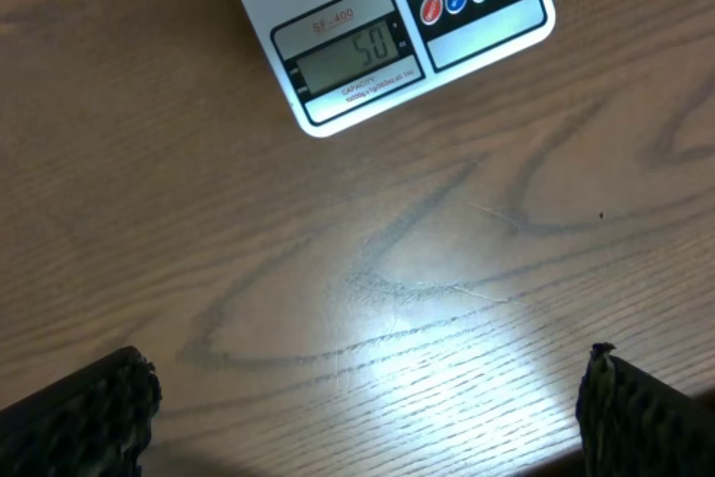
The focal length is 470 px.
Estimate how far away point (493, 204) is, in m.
0.28
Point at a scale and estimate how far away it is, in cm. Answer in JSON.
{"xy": [380, 23], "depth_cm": 24.9}
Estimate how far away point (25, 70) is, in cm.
26.9
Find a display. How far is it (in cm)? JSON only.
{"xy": [364, 50], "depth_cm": 25.1}
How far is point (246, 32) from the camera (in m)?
0.27
